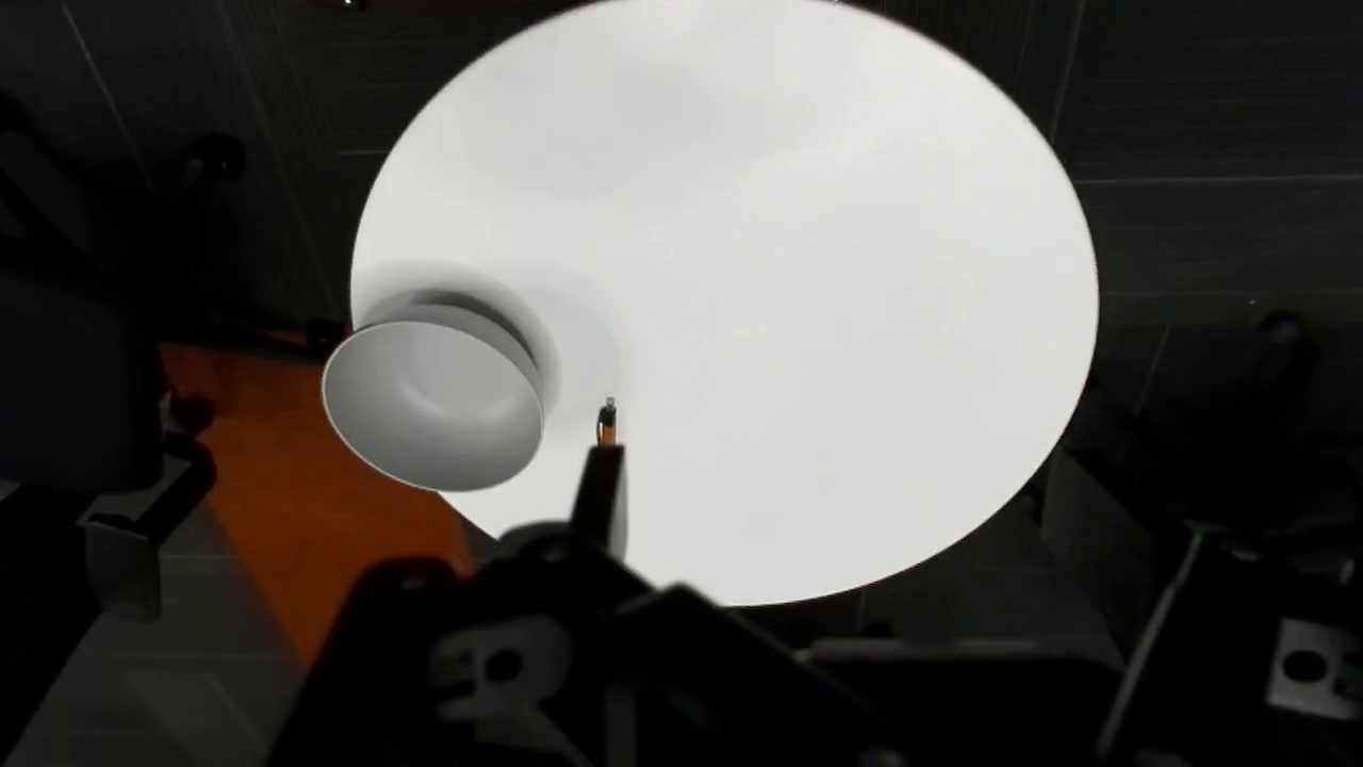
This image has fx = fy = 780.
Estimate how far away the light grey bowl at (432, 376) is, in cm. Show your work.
Actual span ≈ 16.6 cm
Edge pixels: (323, 398), (540, 398)
Span in the image = 540 − 323 = 217 px
Distance from the camera = focal length × actual span ÷ span in the image = 780 × 16.6 ÷ 217 = 59.7 cm
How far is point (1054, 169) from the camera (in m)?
0.546
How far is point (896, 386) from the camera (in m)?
0.660
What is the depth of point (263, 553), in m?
1.886
